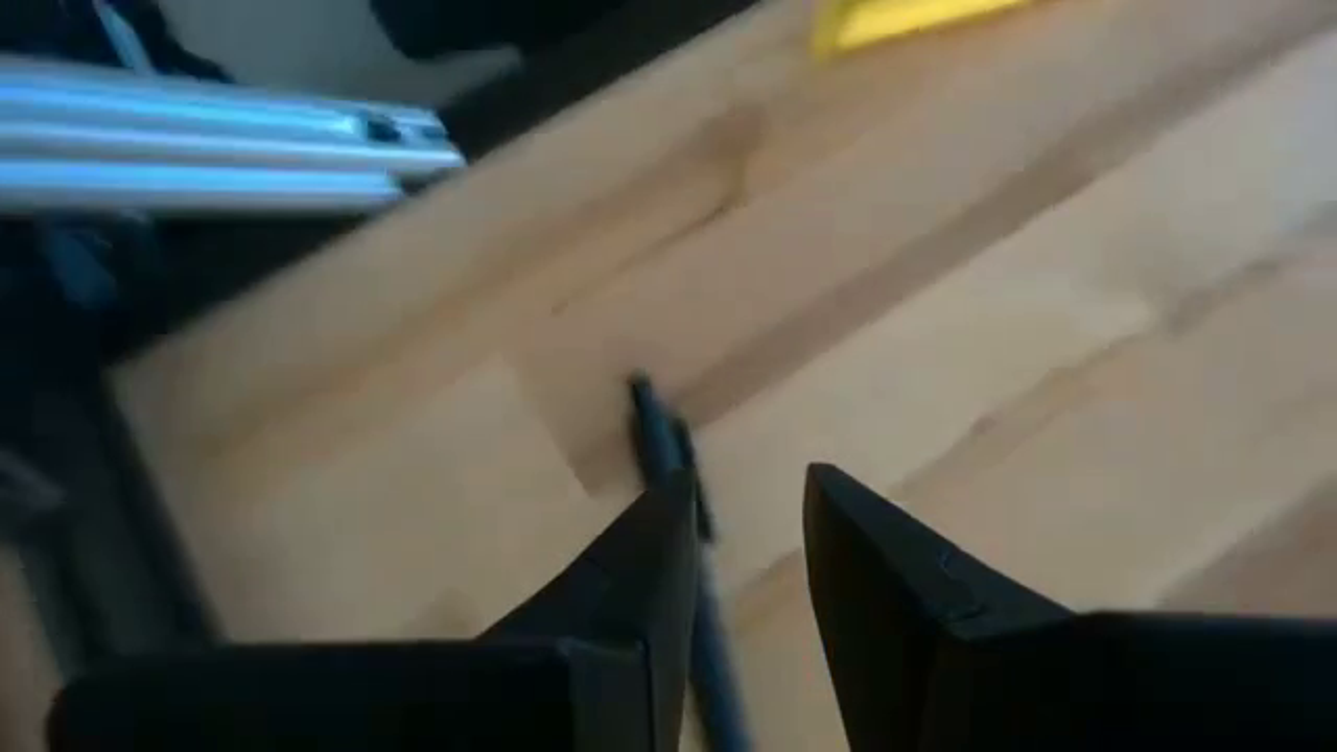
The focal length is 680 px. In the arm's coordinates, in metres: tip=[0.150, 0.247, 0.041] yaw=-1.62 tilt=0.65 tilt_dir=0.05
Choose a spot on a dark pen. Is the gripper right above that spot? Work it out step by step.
Dark pen: pixel (669, 452)
Going straight down, the gripper lands at: (742, 518)
Error right in the picture ≈ -0.017 m
Error up in the picture ≈ 0.015 m
Picture right, in the arm's axes = (cos(yaw), sin(yaw)) = (cos(-1.62), sin(-1.62)) = (-0.049, -0.999)
Picture up, in the arm's axes = (-sin(yaw), cos(yaw)) = (0.999, -0.049)
Move = error right × picture right + error up × picture up = -0.017 × (-0.049, -0.999) + 0.015 × (0.999, -0.049) = (0.016, 0.016) m
Target = tip + move = (0.150, 0.247) + (0.016, 0.016) = (0.166, 0.263) m
Distance to move = √(0.016² + 0.016²) = 0.023 m
Lined up (within 0.02 m)? 0.023 ≥ 0.02, so no
